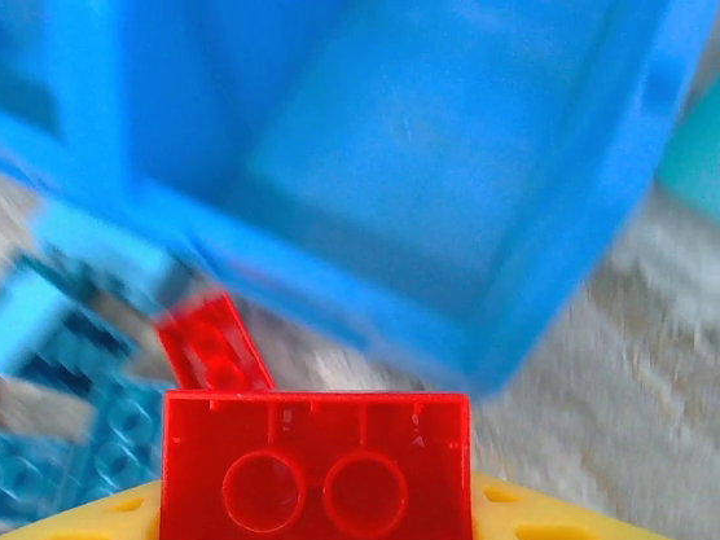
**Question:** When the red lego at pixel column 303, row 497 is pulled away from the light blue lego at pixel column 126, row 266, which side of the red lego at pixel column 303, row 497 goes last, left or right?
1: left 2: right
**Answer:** 1

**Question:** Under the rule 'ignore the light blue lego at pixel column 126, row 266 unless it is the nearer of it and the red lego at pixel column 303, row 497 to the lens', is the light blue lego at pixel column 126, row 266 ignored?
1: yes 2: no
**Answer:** 1

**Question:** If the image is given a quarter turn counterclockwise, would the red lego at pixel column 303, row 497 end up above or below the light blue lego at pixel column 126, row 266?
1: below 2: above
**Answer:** 2

